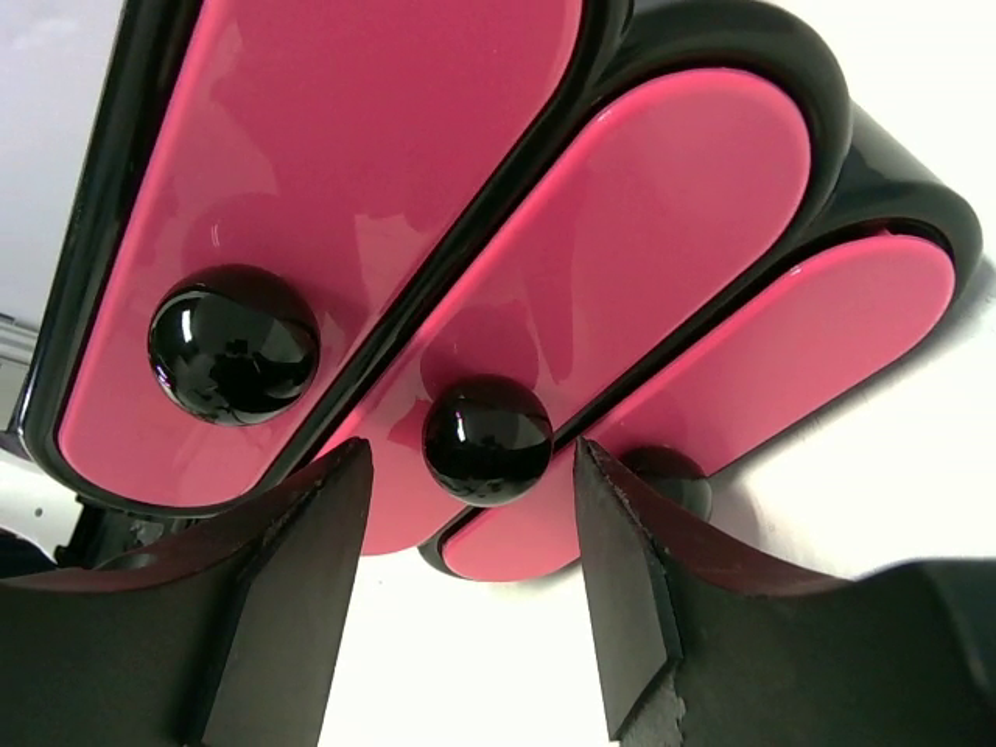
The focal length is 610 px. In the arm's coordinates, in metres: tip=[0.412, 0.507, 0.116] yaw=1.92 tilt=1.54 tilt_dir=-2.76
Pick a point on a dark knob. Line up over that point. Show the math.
Dark knob: at (662, 467)
Spot straight below the gripper: (472, 450)
Gap right in the image: about 0.016 m
Gap up in the image: about 0.006 m, ignoring height (the point only appears below the landing spot because of the viewpoint)
Image right, in the arm's axes = (cos(yaw), sin(yaw)) = (cos(1.92), sin(1.92)) = (-0.342, 0.940)
Image up, in the arm's axes = (-sin(yaw), cos(yaw)) = (-0.940, -0.342)
Move = gap right * image right + gap up * image up = 0.016 * (-0.342, 0.940) + 0.006 * (-0.940, -0.342) = (-0.011, 0.013) m
New position = tip + move = (0.412, 0.507) + (-0.011, 0.013) = (0.401, 0.520) m
Length of the move = sqrt((-0.011)^2 + 0.013^2) = 0.017 m
Lined up to begin with (within 0.02 m)? 0.017 < 0.02, so yes
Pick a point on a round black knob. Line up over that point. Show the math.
Round black knob: at (234, 338)
Spot straight below the gripper: (472, 450)
Gap right in the image: about 0.012 m, ignoring height (the point only appears left of the landing spot because of the viewpoint)
Gap up in the image: about -0.005 m, ignoring height (the point only appears above the landing spot because of the viewpoint)
Image right, in the arm's axes = (cos(yaw), sin(yaw)) = (cos(1.92), sin(1.92)) = (-0.342, 0.940)
Image up, in the arm's axes = (-sin(yaw), cos(yaw)) = (-0.940, -0.342)
Move = gap right * image right + gap up * image up = 0.012 * (-0.342, 0.940) + (-0.005) * (-0.940, -0.342) = (0.001, 0.013) m
New position = tip + move = (0.412, 0.507) + (0.001, 0.013) = (0.413, 0.520) m
Length of the move = sqrt(0.001^2 + 0.013^2) = 0.013 m
Lined up to begin with (within 0.02 m)? 0.013 < 0.02, so yes
